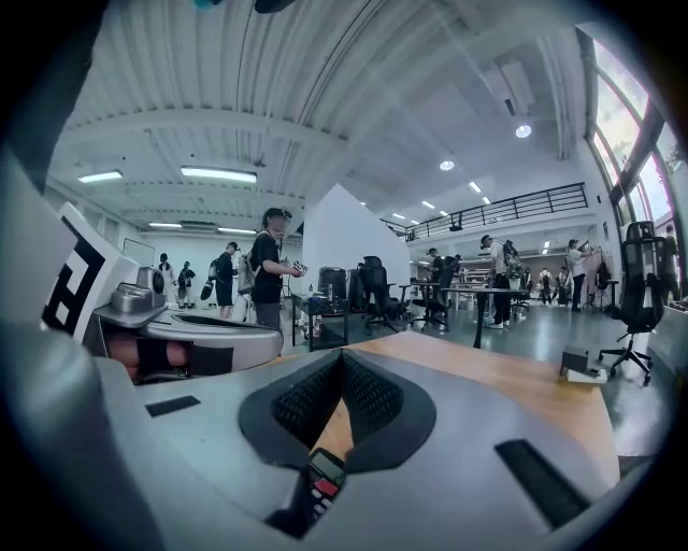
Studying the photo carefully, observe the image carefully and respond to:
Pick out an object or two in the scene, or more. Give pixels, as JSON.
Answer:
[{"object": "small box", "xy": [581, 367]}, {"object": "red key", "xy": [326, 484]}]

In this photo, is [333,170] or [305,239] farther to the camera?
[305,239]

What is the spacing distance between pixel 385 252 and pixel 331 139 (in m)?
3.660

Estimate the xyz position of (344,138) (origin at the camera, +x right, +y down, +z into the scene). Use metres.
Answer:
(0.016, -1.773, 1.794)

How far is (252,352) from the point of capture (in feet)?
0.339

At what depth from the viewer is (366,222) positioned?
177.86 inches

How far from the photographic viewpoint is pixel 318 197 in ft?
9.838

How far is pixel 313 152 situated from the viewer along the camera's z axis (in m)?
2.062

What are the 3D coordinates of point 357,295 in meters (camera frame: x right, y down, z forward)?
(0.334, 0.552, 3.805)

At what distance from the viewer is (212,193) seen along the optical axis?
2619 mm

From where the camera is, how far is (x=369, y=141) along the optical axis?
1.572m

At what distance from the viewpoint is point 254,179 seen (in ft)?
6.812

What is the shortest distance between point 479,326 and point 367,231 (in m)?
3.757

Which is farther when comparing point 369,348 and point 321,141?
point 321,141

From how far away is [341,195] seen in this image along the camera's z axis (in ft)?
13.224

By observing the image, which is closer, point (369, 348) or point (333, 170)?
point (369, 348)

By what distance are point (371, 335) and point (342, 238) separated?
2.428 m

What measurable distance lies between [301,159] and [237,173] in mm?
996
